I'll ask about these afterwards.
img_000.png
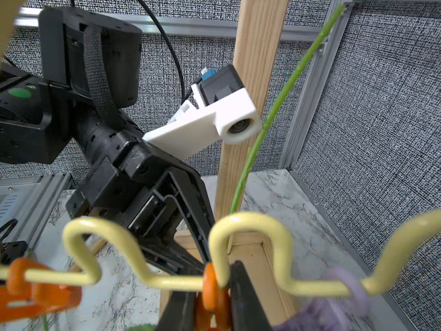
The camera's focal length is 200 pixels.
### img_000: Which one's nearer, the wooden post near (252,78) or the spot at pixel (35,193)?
The wooden post near (252,78)

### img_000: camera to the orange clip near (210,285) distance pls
7.6 centimetres

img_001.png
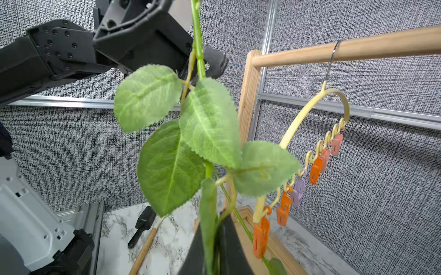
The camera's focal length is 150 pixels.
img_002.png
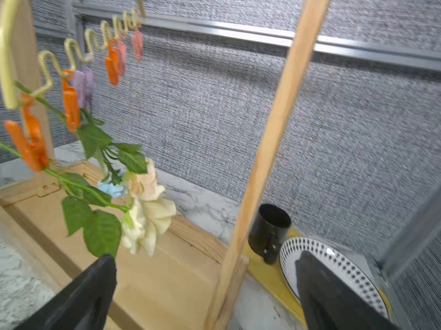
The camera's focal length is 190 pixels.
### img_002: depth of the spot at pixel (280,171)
57.1 centimetres

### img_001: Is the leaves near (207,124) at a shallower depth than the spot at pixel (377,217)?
Yes

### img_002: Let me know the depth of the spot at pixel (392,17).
39.4 centimetres

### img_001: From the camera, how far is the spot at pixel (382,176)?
46.2 centimetres

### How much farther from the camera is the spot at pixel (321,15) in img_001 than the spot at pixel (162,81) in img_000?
9.5 centimetres

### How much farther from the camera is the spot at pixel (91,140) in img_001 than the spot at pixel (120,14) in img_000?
14.6 centimetres

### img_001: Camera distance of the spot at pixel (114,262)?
44.4 centimetres

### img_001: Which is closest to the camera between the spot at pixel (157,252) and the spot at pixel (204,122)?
The spot at pixel (204,122)

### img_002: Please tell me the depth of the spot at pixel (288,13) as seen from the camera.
45.1 centimetres

